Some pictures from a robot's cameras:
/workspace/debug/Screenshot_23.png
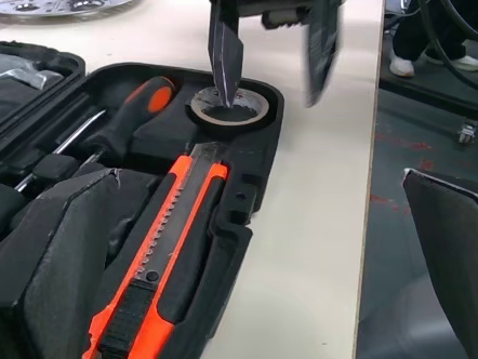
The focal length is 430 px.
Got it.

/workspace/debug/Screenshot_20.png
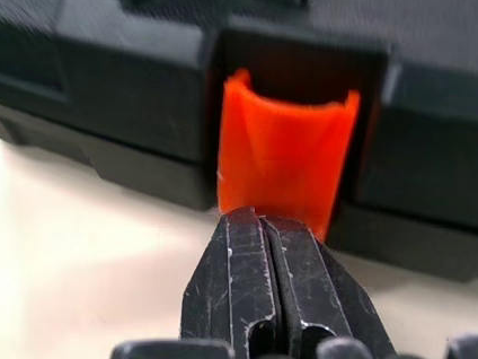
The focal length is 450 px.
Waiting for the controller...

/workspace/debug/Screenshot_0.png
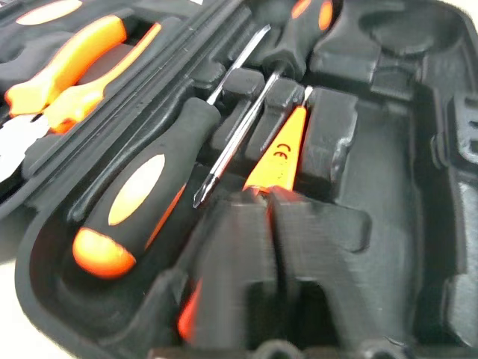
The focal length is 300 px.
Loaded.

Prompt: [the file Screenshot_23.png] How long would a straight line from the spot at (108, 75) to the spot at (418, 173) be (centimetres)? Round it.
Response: 24

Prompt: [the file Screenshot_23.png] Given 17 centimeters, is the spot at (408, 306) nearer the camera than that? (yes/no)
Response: No.

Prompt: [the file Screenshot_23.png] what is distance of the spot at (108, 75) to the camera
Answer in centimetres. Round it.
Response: 29

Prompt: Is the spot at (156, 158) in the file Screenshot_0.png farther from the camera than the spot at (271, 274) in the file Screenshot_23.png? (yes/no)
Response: No.

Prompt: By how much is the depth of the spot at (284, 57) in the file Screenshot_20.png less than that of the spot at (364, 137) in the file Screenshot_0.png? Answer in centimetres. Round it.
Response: 4

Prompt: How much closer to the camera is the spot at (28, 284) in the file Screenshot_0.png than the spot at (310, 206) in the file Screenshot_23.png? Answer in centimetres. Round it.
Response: 15

